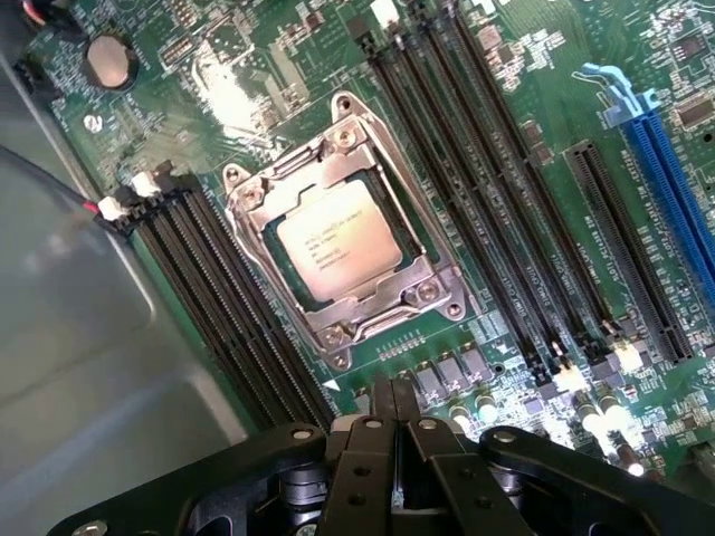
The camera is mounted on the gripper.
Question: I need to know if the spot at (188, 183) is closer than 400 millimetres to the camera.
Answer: Yep.

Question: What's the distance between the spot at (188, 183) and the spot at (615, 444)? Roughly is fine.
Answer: 214 millimetres.

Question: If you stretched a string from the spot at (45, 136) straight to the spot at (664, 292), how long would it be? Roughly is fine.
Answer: 265 millimetres.

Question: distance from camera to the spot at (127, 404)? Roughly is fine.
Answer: 172 millimetres.

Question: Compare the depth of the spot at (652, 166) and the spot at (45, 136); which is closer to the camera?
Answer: The spot at (652, 166).

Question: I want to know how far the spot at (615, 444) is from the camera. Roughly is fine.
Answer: 186 millimetres.

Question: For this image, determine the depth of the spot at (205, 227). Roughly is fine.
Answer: 197 millimetres.

